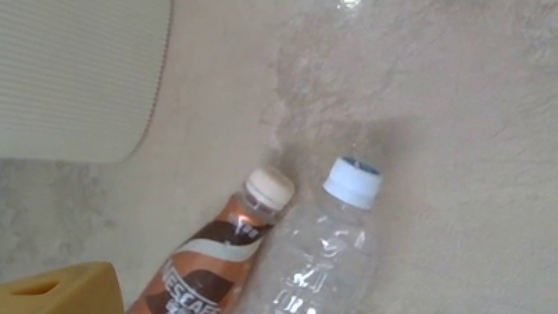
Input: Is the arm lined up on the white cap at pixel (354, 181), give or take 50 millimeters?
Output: No.
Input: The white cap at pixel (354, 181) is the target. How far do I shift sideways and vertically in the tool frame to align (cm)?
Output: It's 0.5 centimeters right and 11.4 centimeters down in the gripper's frame.
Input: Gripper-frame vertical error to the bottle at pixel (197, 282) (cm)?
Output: The up/down offset of the bottle at pixel (197, 282) from the tool axis, in the end effector's frame, is 20.5 centimeters down.
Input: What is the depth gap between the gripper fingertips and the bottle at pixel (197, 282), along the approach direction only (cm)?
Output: 19.7 centimeters from the fingertips.
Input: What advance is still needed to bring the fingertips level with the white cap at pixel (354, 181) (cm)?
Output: 18.7 centimeters more.
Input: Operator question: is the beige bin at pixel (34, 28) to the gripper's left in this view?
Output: Yes.
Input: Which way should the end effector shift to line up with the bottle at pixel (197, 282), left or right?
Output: It's left for the bottle at pixel (197, 282).
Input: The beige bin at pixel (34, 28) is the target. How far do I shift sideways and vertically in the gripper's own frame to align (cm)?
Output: The alignment correction needed for the beige bin at pixel (34, 28) in the gripper's frame is 24.1 centimeters left and 7.2 centimeters down.
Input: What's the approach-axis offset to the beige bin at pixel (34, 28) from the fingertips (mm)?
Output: Looks like 323 millimeters.
